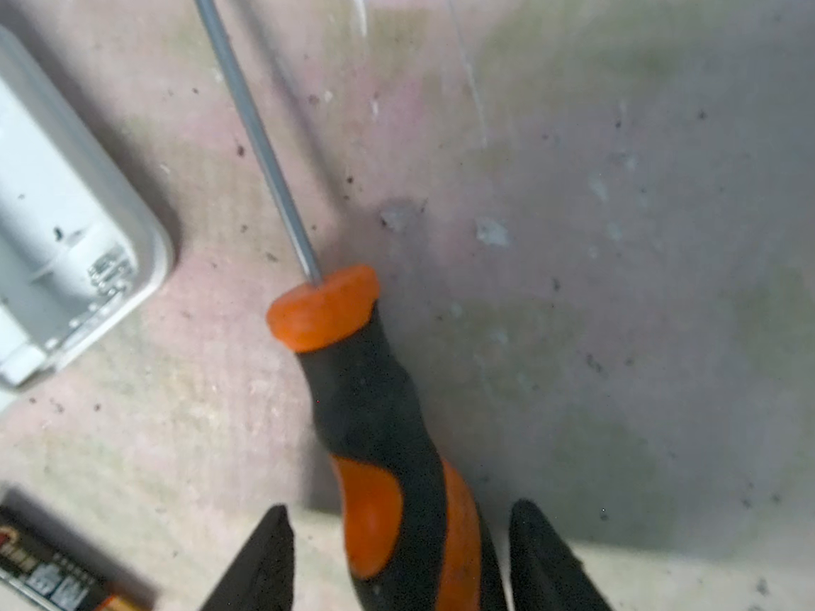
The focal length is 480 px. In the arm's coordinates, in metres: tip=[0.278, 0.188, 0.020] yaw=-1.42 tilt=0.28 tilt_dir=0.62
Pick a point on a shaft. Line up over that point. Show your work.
Shaft: pixel (258, 139)
Spot straight below the gripper: (390, 530)
Error right in the picture ≈ -0.024 m
Error up in the picture ≈ 0.070 m
Picture right, in the arm's axes = (cos(yaw), sin(yaw)) = (cos(-1.42), sin(-1.42)) = (0.150, -0.989)
Picture up, in the arm's axes = (-sin(yaw), cos(yaw)) = (0.989, 0.150)
Move = error right × picture right + error up × picture up = -0.024 × (0.150, -0.989) + 0.070 × (0.989, 0.150) = (0.066, 0.034) m
New position = tip + move = (0.278, 0.188) + (0.066, 0.034) = (0.344, 0.222) m
Length of the move = √(0.066² + 0.034²) = 0.074 m
Lined up to begin with (within 0.02 m)? 0.074 ≥ 0.02, so no
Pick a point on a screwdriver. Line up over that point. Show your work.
Screwdriver: pixel (418, 541)
Spot straight below the gripper: (390, 530)
Error right in the picture ≈ 0.007 m
Error up in the picture ≈ 0.011 m (measured parallel to the ground, though from here the point appears below the landing spot)
Picture right, in the arm's axes = (cos(yaw), sin(yaw)) = (cos(-1.42), sin(-1.42)) = (0.150, -0.989)
Picture up, in the arm's axes = (-sin(yaw), cos(yaw)) = (0.989, 0.150)
Move = error right × picture right + error up × picture up = 0.007 × (0.150, -0.989) + 0.011 × (0.989, 0.150) = (0.012, -0.005) m
New position = tip + move = (0.278, 0.188) + (0.012, -0.005) = (0.290, 0.183) m
Length of the move = √(0.012² + (-0.005)²) = 0.013 m
Lined up to begin with (within 0.02 m)? 0.013 < 0.02, so yes
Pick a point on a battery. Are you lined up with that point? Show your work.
Battery: pixel (12, 552)
Spot straight below the gripper: (390, 530)
Error right in the picture ≈ -0.083 m
Error up in the picture ≈ -0.013 m
Picture right, in the arm's axes = (cos(yaw), sin(yaw)) = (cos(-1.42), sin(-1.42)) = (0.150, -0.989)
Picture up, in the arm's axes = (-sin(yaw), cos(yaw)) = (0.989, 0.150)
Move = error right × picture right + error up × picture up = -0.083 × (0.150, -0.989) + (-0.013) × (0.989, 0.150) = (-0.025, 0.080) m
New position = tip + move = (0.278, 0.188) + (-0.025, 0.080) = (0.253, 0.268) m
Length of the move = √((-0.025)² + 0.080²) = 0.084 m
Lined up (within 0.02 m)? 0.084 ≥ 0.02, so no
